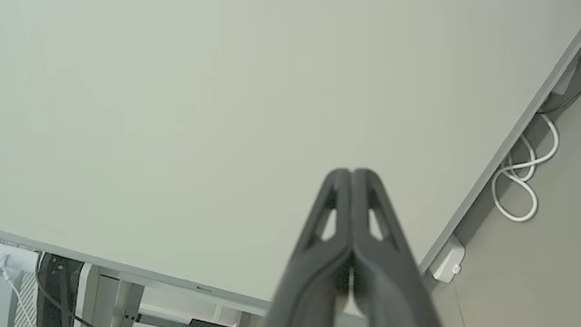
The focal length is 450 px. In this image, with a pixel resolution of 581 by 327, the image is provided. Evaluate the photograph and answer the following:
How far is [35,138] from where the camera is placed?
0.82 m

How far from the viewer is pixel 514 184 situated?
0.82m

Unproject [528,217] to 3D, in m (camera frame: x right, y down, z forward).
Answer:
(0.427, 0.099, 0.754)

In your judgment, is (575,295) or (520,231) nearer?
(575,295)

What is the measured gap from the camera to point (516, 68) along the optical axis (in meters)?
0.69

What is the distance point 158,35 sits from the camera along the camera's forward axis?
71.1 cm

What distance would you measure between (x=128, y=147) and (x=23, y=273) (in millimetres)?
450

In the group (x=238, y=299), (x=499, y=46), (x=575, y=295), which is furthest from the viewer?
(x=238, y=299)

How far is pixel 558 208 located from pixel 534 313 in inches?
6.96

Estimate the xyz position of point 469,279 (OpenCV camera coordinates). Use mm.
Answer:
(365, 239, 877)

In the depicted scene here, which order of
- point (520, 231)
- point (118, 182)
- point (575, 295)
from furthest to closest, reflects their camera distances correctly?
point (118, 182) → point (520, 231) → point (575, 295)

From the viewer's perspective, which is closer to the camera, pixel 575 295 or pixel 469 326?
pixel 575 295

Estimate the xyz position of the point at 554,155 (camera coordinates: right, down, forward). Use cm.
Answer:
(46.7, -1.4, 73.3)

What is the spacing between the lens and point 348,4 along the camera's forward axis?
0.66 m

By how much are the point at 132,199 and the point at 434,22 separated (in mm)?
631

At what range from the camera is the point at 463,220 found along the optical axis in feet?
3.16

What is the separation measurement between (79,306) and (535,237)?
96.8 centimetres

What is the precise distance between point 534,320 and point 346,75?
1.638 feet

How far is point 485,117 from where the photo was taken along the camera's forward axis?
74.3 cm

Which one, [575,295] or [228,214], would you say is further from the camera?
[228,214]

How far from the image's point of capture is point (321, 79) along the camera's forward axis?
730 millimetres

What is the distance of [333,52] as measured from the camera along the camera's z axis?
27.66 inches

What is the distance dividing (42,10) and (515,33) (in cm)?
72.1
